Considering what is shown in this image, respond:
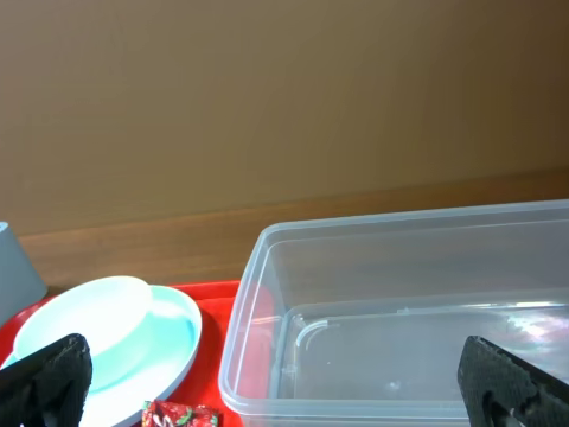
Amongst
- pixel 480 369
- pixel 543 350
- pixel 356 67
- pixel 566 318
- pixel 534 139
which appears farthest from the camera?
pixel 534 139

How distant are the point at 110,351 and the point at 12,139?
0.467 m

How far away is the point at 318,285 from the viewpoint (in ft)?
1.173

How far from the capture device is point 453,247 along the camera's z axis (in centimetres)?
31.8

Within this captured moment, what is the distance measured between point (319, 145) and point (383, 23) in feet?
0.603

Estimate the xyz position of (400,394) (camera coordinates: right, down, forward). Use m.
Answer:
(0.085, 0.133, 0.285)

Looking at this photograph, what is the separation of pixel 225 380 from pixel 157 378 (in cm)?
16.1

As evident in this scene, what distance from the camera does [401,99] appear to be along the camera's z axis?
1.803 feet

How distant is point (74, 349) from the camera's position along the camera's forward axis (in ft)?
0.281

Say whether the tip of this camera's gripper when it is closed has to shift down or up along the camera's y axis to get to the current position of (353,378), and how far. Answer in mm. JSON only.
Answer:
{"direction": "down", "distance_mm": 95}

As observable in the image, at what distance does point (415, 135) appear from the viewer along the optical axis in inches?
22.53

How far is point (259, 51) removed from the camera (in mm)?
527

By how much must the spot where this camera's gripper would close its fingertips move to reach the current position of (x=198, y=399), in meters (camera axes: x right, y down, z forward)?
(-0.066, 0.114, 0.210)

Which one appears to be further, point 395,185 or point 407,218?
point 395,185

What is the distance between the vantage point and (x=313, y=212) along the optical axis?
1.914 feet

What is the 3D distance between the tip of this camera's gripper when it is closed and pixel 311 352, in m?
0.254

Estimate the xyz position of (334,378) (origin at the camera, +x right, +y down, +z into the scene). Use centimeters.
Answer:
(4.0, 13.1, 30.6)

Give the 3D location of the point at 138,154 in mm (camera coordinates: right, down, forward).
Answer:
(-230, -92, 597)

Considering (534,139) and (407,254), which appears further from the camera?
(534,139)

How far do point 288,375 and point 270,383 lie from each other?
0.021 m

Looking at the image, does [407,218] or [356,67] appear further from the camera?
[356,67]

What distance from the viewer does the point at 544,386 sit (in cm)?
6.9

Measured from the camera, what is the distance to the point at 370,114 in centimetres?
56.0

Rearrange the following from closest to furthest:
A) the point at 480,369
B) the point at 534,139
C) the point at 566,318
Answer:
the point at 480,369 → the point at 566,318 → the point at 534,139

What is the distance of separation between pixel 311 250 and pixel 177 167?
0.347 meters

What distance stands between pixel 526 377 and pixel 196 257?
0.468m

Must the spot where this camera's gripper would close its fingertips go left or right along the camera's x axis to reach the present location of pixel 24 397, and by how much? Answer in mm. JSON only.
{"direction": "left", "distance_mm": 45}
